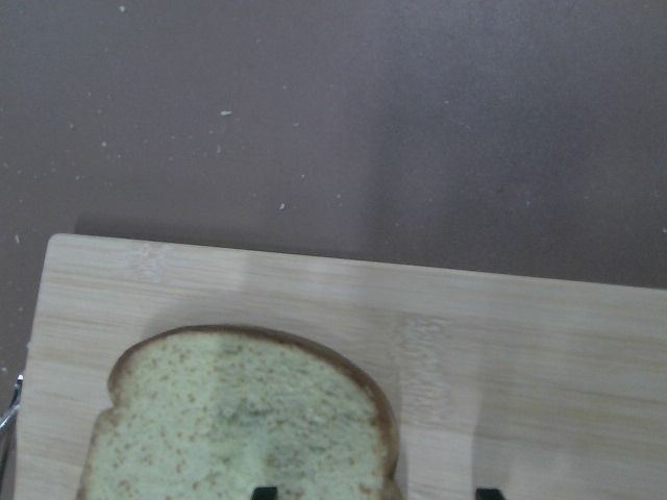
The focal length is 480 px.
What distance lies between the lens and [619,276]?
17.4 centimetres

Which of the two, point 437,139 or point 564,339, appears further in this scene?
point 437,139

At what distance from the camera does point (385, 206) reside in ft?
0.641

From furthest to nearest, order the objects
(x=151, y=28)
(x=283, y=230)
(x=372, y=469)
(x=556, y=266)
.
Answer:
(x=151, y=28) > (x=283, y=230) > (x=556, y=266) > (x=372, y=469)

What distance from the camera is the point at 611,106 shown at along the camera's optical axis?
18.2cm

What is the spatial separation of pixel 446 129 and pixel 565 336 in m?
0.090

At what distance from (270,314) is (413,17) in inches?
5.40

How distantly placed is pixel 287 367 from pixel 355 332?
0.030 meters

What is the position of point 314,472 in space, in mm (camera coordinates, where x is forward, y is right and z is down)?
(157, -7, 73)

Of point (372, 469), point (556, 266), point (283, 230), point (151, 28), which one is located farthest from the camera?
point (151, 28)

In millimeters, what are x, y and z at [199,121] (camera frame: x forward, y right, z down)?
(219, -61, -58)

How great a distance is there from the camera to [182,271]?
7.70 inches

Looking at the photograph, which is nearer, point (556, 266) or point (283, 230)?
point (556, 266)

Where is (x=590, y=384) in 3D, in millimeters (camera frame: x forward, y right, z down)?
(160, 85, 46)

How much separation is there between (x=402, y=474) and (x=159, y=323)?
10.9 cm

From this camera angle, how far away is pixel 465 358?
0.170m

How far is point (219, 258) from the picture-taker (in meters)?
0.193

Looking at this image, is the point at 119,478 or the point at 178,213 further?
the point at 178,213

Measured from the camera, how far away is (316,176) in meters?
0.203

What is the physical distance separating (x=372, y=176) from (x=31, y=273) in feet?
0.545

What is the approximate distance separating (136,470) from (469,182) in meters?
0.160

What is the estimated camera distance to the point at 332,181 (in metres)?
0.201

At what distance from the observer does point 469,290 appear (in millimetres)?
173
